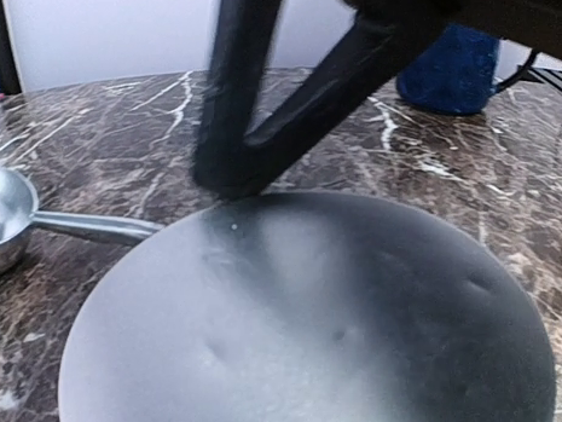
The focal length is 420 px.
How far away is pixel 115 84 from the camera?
1.400 feet

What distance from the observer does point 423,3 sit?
0.316 feet

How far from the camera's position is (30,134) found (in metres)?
0.326

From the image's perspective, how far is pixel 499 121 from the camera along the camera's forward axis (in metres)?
0.297

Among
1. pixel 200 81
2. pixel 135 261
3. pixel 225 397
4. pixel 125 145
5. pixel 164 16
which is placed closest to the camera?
pixel 225 397

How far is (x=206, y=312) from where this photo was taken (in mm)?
67

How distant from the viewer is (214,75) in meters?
0.082

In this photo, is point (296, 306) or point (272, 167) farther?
point (272, 167)

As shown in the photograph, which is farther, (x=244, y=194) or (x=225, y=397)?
(x=244, y=194)

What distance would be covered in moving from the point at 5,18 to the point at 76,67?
14.4 cm

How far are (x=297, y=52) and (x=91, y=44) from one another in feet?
0.940

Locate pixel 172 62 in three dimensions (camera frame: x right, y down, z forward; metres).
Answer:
(-0.144, -0.196, 0.514)

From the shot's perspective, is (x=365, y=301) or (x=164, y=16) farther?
(x=164, y=16)

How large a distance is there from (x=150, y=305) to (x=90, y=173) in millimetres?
214

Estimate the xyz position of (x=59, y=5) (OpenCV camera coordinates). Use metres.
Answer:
(-0.307, -0.285, 0.471)

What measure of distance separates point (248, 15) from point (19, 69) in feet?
2.052

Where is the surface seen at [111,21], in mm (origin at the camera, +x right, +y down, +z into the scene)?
(-227, -254, 486)

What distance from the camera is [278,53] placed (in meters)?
0.477

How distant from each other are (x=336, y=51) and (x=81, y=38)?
53.1cm

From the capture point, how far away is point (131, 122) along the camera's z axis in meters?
0.320

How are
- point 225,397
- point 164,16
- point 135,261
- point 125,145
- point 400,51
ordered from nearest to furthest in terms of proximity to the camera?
1. point 225,397
2. point 135,261
3. point 400,51
4. point 125,145
5. point 164,16

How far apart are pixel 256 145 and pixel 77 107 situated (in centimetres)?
35.3

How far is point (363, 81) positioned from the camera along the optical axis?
9.9 centimetres
